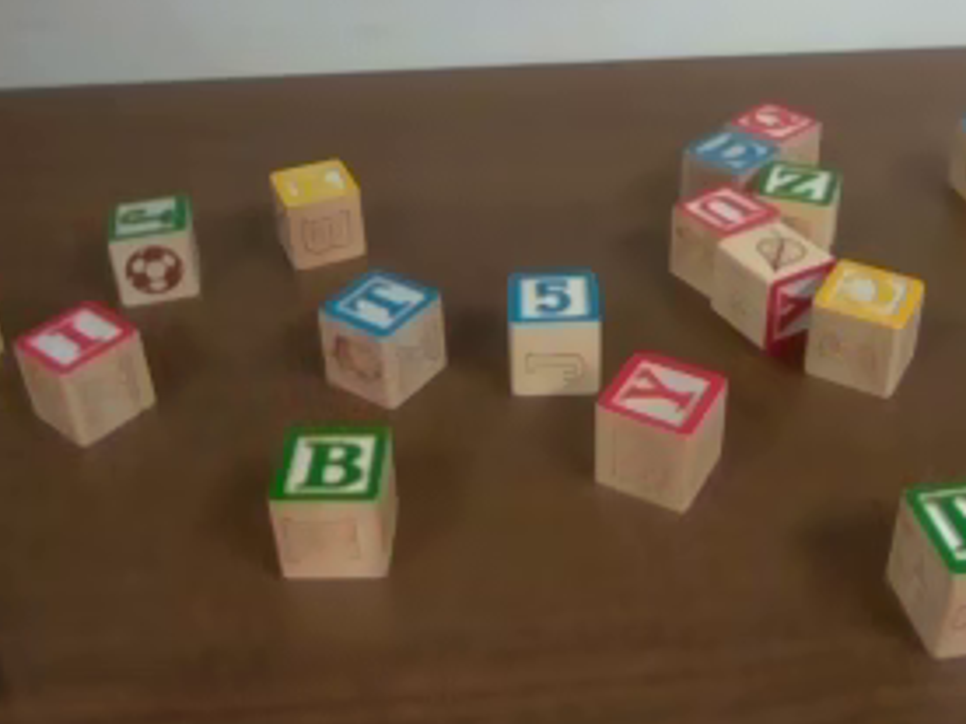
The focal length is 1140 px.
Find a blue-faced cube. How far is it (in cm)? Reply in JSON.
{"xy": [386, 313], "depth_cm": 37.6}
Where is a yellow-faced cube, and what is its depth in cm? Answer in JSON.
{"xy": [316, 190], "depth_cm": 45.1}
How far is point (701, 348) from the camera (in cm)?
40.3
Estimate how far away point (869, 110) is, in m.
0.57
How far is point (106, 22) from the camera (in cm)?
61.4
